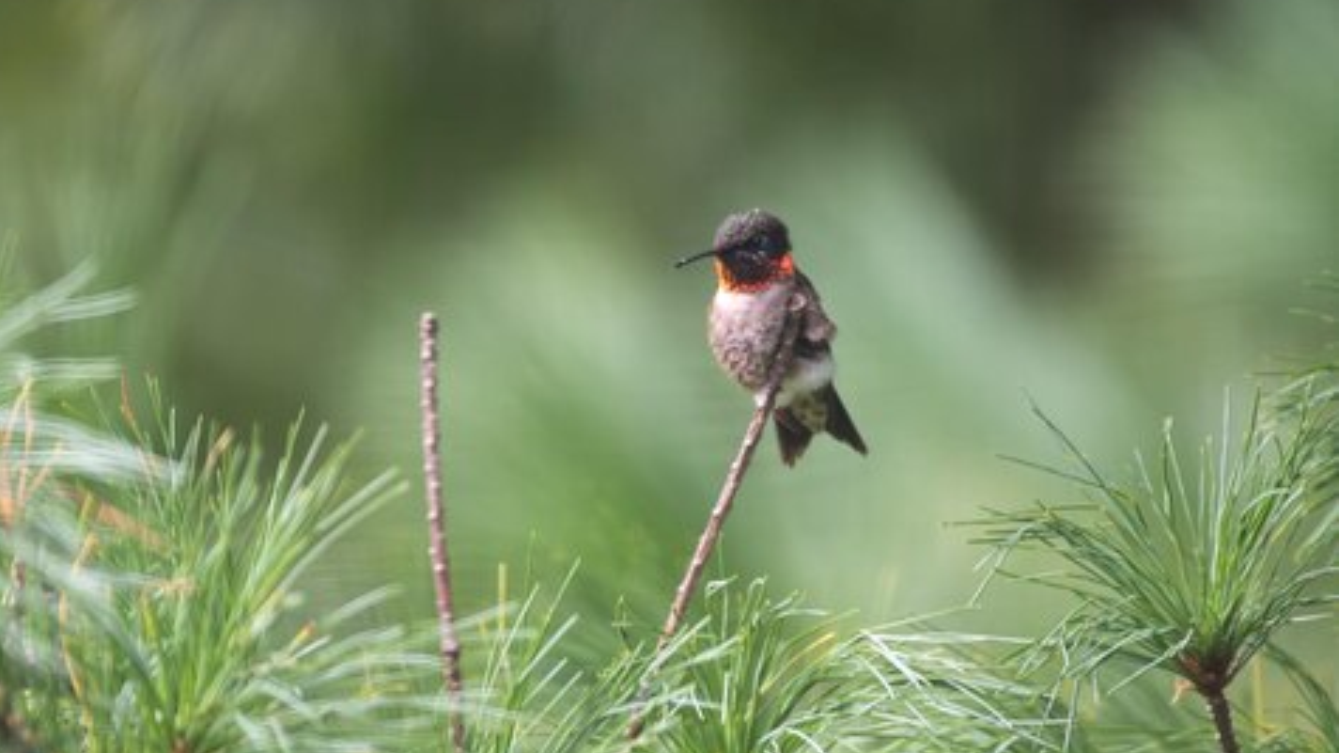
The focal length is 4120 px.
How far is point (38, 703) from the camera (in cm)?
99.7
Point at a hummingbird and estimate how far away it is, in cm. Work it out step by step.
Pixel: (765, 328)
Endpoints: (728, 215), (864, 455)
Apparent span = √((864 − 728)² + (455 − 215)²) = 276 px
Actual span ≈ 8.0 cm
Distance = focal length × actual span ÷ apparent span = 4120 × 8.0 ÷ 276 = 119.4 cm
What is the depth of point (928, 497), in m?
1.594
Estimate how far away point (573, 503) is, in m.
1.328
